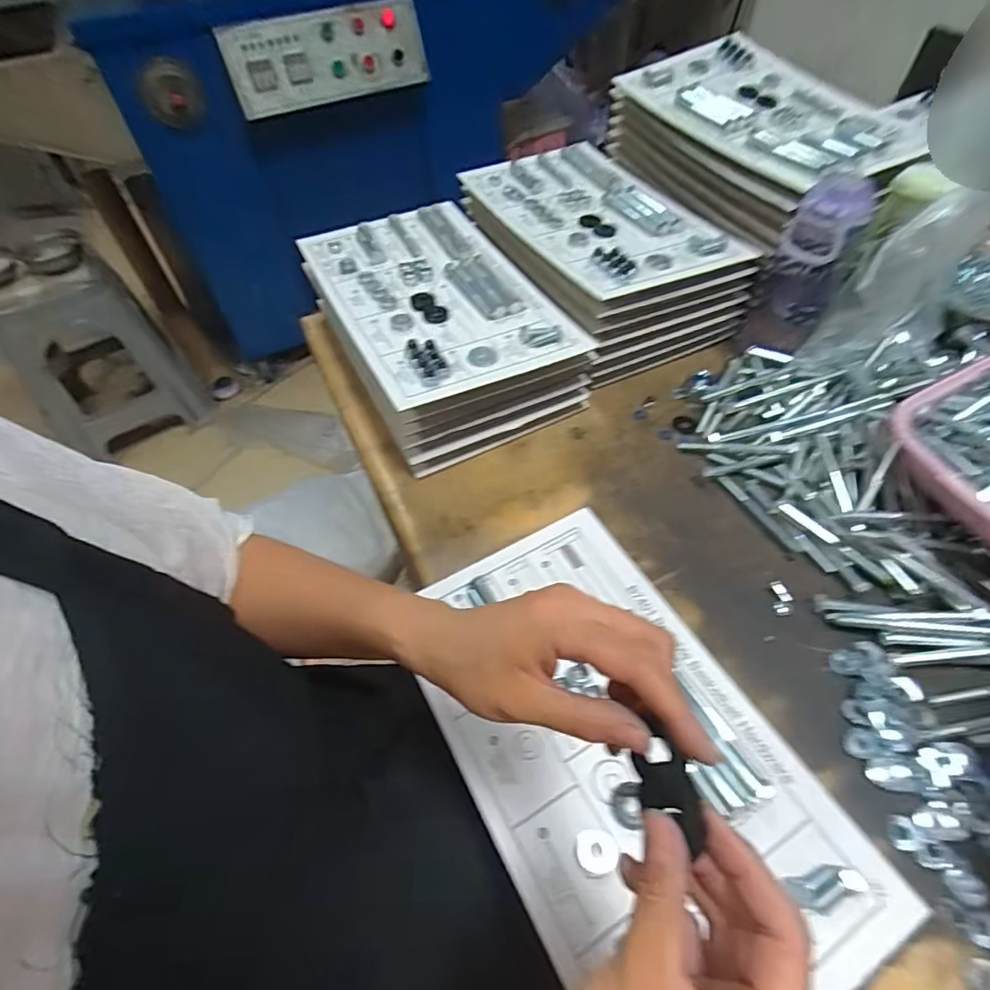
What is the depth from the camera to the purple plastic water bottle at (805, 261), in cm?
61.6
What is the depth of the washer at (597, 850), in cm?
37.7
